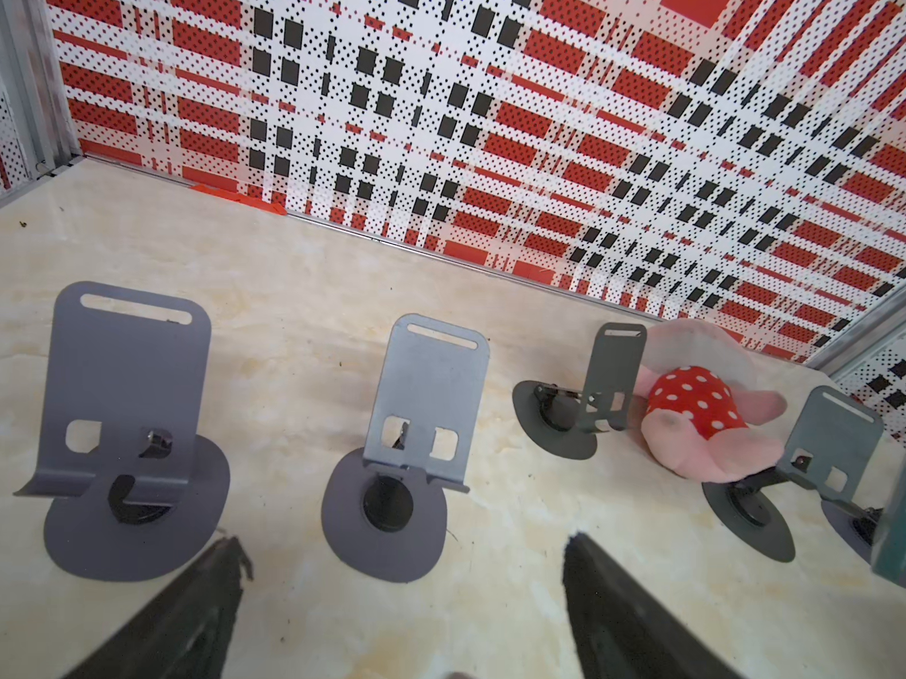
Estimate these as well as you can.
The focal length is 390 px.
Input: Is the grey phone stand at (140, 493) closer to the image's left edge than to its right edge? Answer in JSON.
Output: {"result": "yes"}
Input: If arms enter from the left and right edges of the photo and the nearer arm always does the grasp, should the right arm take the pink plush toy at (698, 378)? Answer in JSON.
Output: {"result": "yes"}
